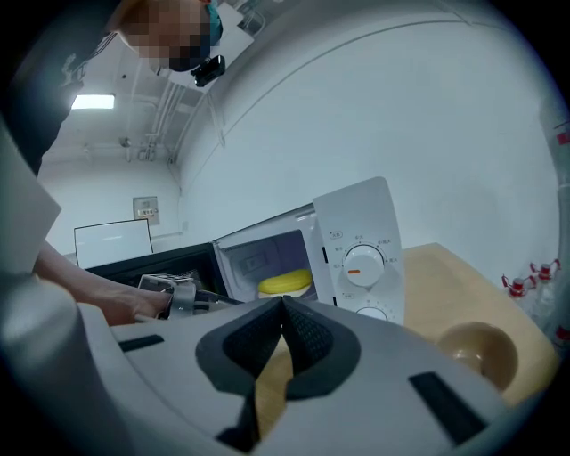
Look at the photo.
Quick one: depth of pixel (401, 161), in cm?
44.7 centimetres

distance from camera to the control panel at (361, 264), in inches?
4.4 inches

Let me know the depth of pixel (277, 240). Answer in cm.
54.3 centimetres

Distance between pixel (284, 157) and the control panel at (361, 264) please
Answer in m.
0.833 metres

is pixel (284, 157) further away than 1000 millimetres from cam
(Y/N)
N

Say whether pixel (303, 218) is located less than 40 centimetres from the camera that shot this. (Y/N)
Y

